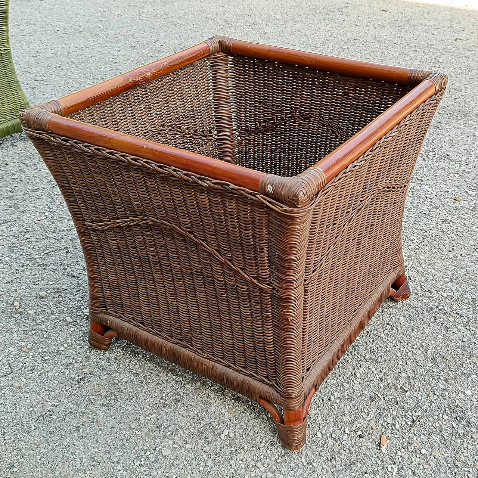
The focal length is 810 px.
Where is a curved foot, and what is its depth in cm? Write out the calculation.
Location: (290, 422)
Edges: (267, 400), (300, 448)
Apparent span = √((300 − 267)² + (448 − 400)²) = 58 px
Real span ≈ 10.6 cm
Distance from the camera = focal length × real span ÷ apparent span = 810 × 10.6 ÷ 58 = 148.0 cm
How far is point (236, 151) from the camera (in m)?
1.923
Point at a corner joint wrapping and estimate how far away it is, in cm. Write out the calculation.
Location: (293, 187)
Edges: (259, 191), (324, 183)
Apparent span = √((324 − 259)² + (191 − 183)²) = 65 px
Real span ≈ 9.8 cm
Distance from the camera = focal length × real span ÷ apparent span = 810 × 9.8 ÷ 65 = 122.1 cm
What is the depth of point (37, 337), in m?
1.741
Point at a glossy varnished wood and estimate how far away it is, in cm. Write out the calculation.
Location: (155, 153)
Edges: (48, 122), (258, 182)
Apparent span = √((258 − 48)² + (182 − 122)²) = 218 px
Real span ≈ 35.2 cm
Distance from the camera = focal length × real span ÷ apparent span = 810 × 35.2 ÷ 218 = 130.8 cm
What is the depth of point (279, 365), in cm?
141.7
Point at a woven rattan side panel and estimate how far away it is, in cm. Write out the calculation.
Location: (359, 232)
Edges: (302, 371), (433, 96)
Apparent span = √((433 − 302)² + (371 − 96)²) = 305 px
Real span ≈ 55.7 cm
Distance from the camera = focal length × real span ÷ apparent span = 810 × 55.7 ÷ 305 = 147.9 cm
